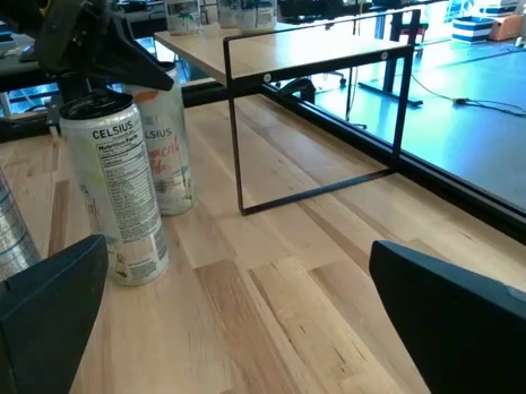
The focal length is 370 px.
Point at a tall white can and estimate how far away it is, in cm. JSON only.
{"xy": [177, 18], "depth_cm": 58.8}
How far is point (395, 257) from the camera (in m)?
0.098
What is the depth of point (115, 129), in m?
0.246
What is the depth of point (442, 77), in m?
3.464
